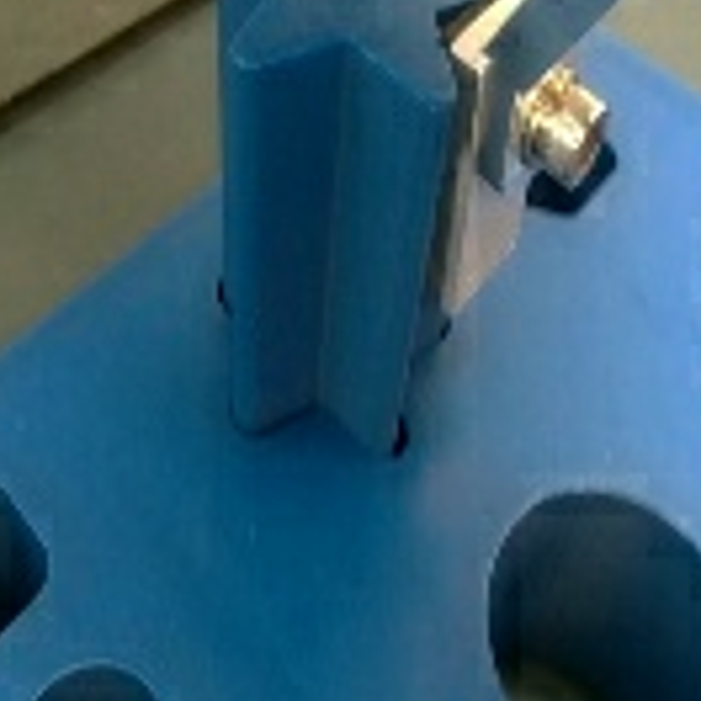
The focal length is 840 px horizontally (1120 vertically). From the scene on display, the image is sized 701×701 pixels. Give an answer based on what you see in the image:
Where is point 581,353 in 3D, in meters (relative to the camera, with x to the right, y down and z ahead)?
(0.046, 0.000, 0.165)

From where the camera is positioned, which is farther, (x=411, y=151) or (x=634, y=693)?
(x=634, y=693)

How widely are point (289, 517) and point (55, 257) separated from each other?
13.1cm

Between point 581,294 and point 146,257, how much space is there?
3.52 inches

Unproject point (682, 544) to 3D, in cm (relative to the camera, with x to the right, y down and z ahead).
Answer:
(5.8, 2.6, 14.7)

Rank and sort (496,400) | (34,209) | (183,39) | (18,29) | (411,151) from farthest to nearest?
(183,39)
(18,29)
(34,209)
(496,400)
(411,151)

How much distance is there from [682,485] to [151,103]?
198mm

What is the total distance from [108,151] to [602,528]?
18.2cm

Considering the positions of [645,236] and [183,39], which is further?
[183,39]

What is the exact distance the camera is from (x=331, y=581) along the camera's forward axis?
0.443ft

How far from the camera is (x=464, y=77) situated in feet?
0.383

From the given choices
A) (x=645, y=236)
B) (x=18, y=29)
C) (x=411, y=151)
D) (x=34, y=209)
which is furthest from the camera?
(x=18, y=29)

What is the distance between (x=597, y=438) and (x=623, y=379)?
0.044ft

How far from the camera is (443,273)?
13.6 cm

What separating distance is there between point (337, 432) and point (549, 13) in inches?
2.60

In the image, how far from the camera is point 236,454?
146 mm

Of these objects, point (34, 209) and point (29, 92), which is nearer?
point (34, 209)

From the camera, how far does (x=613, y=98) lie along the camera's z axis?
0.210 metres

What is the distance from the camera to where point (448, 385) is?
0.521 feet

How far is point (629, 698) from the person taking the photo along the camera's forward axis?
168mm

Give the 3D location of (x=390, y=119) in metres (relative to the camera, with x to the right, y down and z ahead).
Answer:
(0.005, -0.024, 0.115)

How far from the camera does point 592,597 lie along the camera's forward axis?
16.5 cm

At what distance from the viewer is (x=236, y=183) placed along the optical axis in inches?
4.77
